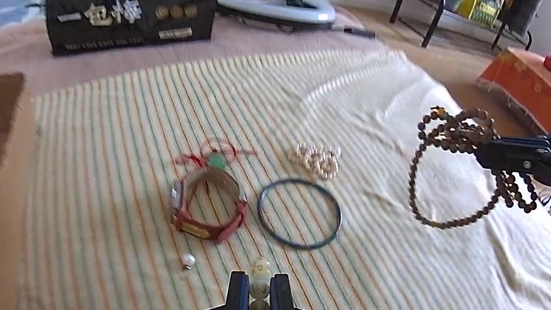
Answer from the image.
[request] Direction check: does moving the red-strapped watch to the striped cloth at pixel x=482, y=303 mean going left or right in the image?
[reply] Right
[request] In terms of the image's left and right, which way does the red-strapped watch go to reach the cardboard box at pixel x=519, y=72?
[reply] Right
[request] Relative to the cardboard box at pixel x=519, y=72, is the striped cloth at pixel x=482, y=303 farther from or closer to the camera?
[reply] Closer
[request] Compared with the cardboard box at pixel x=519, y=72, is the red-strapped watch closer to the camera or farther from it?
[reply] Closer
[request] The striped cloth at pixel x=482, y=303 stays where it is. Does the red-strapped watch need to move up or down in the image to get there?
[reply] Down
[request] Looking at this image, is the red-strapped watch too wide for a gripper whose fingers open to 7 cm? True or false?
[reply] False
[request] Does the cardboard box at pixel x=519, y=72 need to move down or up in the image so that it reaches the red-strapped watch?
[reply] Down
